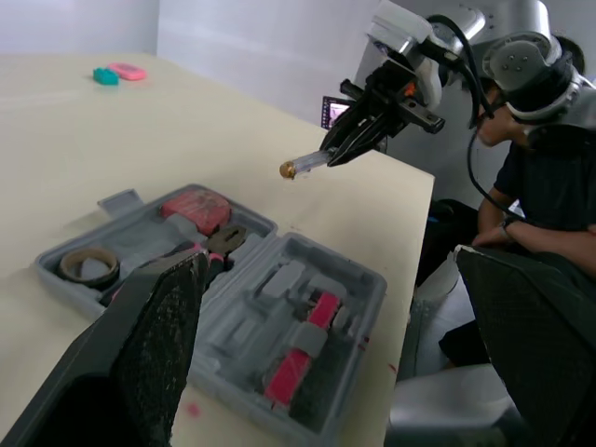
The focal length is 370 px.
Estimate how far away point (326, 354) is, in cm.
27.3
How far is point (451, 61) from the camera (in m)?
0.285
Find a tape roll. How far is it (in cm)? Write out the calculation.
Pixel: (73, 258)
Opposite edges: (62, 257), (118, 275)
Apparent size = √((118 - 62)² + (275 - 257)²) = 59 px
True size ≈ 4.2 cm
Depth = focal length · true size / apparent size = 370 · 4.2 / 59 = 26.3 cm
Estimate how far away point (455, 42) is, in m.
0.298
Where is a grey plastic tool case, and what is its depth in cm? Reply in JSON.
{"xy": [255, 307], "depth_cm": 28.5}
